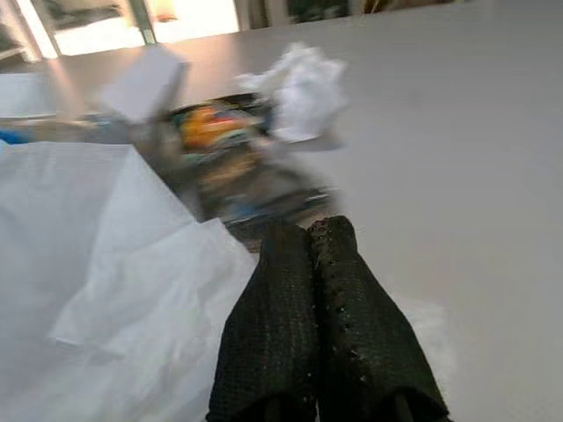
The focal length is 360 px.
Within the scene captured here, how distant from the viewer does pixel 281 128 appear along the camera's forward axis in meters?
0.212

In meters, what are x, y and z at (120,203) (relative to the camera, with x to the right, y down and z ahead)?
(-0.055, -0.002, 0.119)

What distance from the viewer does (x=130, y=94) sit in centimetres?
16.0

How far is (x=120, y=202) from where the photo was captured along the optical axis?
0.119 m

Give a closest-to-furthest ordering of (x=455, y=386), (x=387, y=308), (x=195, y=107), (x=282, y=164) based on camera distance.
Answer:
(x=387, y=308), (x=455, y=386), (x=282, y=164), (x=195, y=107)

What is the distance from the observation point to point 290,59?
0.228 metres

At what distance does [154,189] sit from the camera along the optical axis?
12.6 centimetres

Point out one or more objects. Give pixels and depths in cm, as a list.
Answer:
- thin white plastic sheet (97, 255): 11.3 cm
- translucent white bag (106, 290): 10.7 cm

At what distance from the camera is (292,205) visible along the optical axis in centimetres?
13.7

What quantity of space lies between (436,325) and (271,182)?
7.6 cm

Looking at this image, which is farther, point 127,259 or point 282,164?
point 282,164

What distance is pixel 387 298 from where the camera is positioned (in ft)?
0.218

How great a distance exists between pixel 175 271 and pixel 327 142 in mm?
136

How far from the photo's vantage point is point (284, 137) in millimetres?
209

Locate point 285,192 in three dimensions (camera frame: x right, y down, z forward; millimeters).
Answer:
(1, -6, 137)

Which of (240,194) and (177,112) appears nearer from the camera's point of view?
(240,194)

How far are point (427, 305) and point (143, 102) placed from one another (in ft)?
0.478
